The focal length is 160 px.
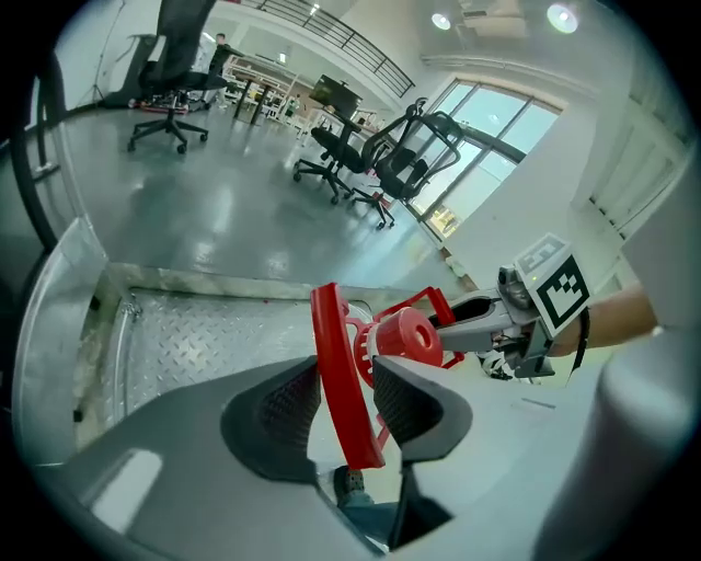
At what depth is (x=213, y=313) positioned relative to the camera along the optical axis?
459 mm

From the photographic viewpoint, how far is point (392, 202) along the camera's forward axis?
2277mm

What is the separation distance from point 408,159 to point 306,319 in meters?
1.456

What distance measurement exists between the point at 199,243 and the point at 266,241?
0.875 ft

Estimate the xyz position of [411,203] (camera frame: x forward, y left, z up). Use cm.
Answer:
(402.8, -165.0, 190.7)

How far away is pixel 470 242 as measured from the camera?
2.603 meters

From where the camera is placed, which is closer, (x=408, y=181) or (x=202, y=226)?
(x=202, y=226)

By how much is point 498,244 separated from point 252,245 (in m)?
3.360

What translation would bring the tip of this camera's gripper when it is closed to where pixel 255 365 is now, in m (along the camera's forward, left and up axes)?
(0.340, 0.307, -0.237)

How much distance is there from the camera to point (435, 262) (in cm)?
218.2

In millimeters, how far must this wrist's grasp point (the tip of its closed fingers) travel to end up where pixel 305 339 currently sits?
565

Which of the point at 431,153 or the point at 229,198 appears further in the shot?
the point at 431,153

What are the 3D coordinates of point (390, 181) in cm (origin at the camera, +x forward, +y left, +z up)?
(132.9, -36.8, 83.3)

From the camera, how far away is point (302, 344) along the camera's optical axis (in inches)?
23.18

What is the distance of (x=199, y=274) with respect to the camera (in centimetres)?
41.6

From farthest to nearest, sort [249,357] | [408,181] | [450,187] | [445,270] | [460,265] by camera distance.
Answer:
[450,187]
[460,265]
[445,270]
[408,181]
[249,357]

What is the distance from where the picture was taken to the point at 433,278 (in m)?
1.646

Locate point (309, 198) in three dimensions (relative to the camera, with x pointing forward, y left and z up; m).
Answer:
(1.156, 0.296, 0.571)

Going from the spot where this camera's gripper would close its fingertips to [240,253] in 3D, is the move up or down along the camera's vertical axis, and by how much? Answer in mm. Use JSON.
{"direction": "up", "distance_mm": 133}

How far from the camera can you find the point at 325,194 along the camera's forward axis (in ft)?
4.582

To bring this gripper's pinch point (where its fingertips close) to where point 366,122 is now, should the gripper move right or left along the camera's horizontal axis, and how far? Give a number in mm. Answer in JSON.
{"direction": "right", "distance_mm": 206}

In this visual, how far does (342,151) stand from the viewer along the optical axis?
1.125 metres

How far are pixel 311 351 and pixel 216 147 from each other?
64.26 inches

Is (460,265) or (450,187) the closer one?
(460,265)

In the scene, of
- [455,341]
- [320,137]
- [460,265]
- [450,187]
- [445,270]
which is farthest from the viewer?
[450,187]

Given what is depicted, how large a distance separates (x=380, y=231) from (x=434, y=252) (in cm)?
152.8

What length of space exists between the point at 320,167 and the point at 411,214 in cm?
308.2
